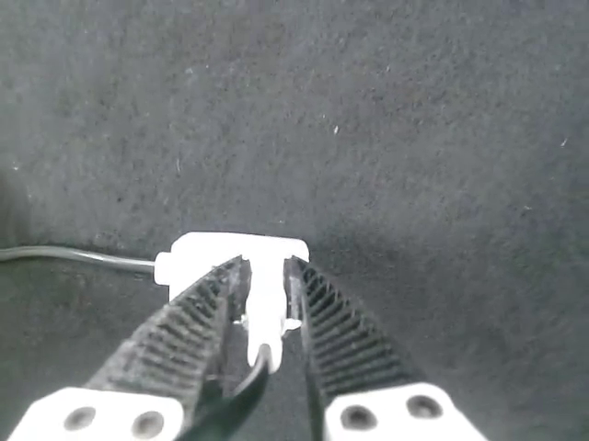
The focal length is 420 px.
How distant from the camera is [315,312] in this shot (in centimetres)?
10.2

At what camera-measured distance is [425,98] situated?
15.2 centimetres

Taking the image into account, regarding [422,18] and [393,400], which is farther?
[422,18]

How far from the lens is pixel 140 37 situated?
153 mm

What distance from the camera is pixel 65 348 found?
172 millimetres

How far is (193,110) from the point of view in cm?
15.6

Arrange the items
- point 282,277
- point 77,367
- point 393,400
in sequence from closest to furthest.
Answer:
point 393,400 → point 282,277 → point 77,367

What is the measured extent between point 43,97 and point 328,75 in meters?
0.107

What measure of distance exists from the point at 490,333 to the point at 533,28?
0.114 m

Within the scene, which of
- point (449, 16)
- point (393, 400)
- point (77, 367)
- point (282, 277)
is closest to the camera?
point (393, 400)

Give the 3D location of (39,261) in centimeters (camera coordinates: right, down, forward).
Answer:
(-10.0, 1.9, 16.7)

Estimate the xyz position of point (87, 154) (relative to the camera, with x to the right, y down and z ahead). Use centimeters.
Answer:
(-7.7, -2.3, 16.0)

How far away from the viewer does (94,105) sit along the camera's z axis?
0.157 m

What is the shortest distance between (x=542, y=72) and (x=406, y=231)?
7.4cm

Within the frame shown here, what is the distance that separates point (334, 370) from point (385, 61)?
11.2 cm

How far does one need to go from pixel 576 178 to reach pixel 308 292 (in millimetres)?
115

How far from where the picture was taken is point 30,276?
16.8 cm

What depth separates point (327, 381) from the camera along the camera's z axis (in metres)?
0.082

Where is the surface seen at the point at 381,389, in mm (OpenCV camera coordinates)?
(18, 34, 81)

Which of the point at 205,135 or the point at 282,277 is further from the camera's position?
the point at 205,135

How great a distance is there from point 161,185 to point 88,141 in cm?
3.2

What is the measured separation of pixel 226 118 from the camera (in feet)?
0.510
